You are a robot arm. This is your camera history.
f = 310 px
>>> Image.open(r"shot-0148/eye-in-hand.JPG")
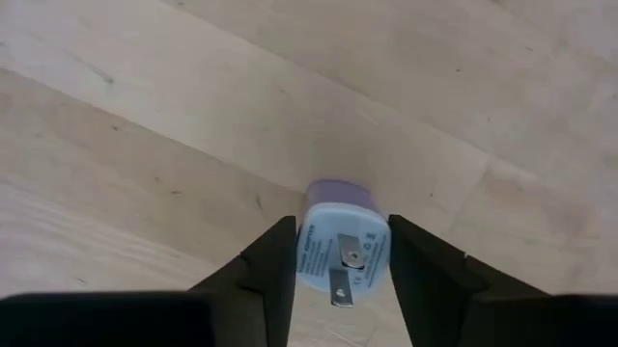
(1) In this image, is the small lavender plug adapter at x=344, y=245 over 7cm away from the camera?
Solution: Yes
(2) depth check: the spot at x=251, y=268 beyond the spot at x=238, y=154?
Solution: No
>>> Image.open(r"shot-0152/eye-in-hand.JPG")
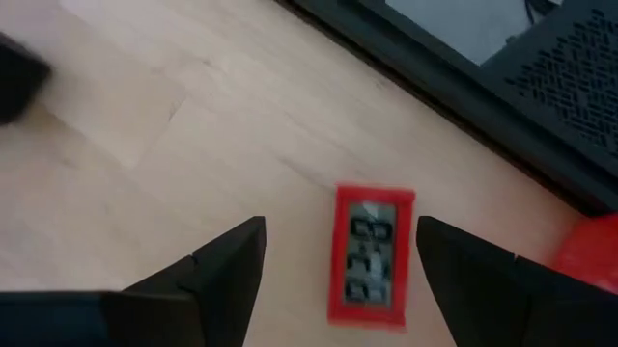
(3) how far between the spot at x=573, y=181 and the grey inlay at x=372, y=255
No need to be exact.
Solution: 9cm
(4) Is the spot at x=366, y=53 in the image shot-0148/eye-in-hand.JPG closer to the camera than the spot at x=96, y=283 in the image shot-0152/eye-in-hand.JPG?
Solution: Yes
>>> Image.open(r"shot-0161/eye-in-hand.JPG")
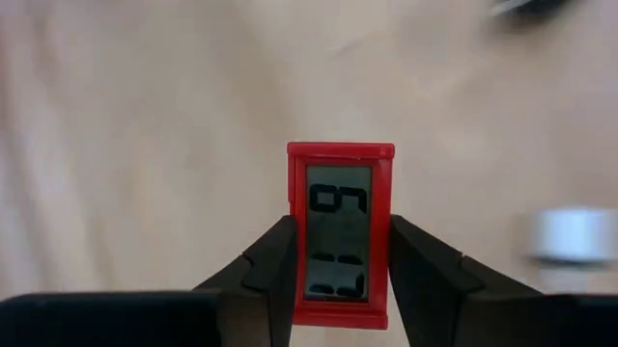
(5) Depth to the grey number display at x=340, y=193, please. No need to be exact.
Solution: 10cm
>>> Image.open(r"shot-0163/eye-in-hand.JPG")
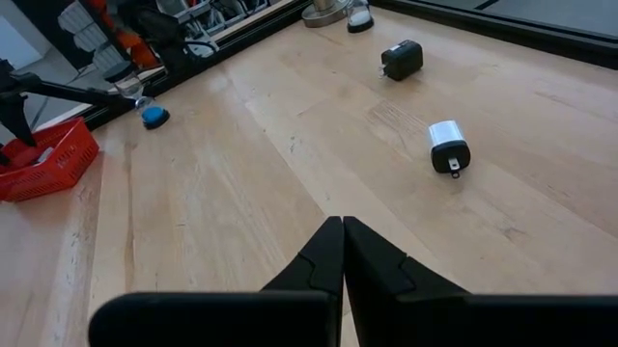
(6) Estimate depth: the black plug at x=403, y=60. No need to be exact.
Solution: 37cm
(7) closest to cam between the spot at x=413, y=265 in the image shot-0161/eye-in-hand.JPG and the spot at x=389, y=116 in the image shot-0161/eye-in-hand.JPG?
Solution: The spot at x=413, y=265 in the image shot-0161/eye-in-hand.JPG
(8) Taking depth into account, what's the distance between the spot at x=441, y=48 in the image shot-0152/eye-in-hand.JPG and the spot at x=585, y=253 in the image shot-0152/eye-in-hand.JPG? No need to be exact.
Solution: 11cm
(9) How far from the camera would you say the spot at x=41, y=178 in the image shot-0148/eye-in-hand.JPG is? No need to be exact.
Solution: 13cm
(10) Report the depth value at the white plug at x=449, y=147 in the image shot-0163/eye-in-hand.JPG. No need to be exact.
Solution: 25cm
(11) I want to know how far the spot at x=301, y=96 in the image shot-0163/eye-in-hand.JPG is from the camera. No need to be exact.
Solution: 43cm
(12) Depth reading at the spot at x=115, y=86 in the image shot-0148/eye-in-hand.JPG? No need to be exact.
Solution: 12cm
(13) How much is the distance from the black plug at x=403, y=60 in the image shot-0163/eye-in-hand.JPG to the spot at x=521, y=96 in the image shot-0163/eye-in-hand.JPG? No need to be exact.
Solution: 13cm
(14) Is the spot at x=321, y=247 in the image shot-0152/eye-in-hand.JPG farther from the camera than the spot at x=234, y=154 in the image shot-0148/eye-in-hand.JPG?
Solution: Yes
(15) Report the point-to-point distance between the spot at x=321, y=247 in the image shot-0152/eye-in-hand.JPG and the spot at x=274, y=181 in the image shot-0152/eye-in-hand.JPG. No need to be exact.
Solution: 4cm
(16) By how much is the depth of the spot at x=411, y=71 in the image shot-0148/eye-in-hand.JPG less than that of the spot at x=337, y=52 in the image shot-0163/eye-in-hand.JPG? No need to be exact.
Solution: 38cm
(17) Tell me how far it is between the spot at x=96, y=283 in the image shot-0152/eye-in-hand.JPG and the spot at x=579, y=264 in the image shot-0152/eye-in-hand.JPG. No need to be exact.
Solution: 22cm
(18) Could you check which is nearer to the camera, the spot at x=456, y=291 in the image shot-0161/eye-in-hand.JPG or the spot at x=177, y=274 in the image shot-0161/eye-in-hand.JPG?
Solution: The spot at x=456, y=291 in the image shot-0161/eye-in-hand.JPG
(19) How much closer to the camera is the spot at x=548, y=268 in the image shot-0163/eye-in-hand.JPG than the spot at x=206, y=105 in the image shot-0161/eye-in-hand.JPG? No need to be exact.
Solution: 5cm
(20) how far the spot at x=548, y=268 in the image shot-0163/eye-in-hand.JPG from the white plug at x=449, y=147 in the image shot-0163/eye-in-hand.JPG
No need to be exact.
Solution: 11cm
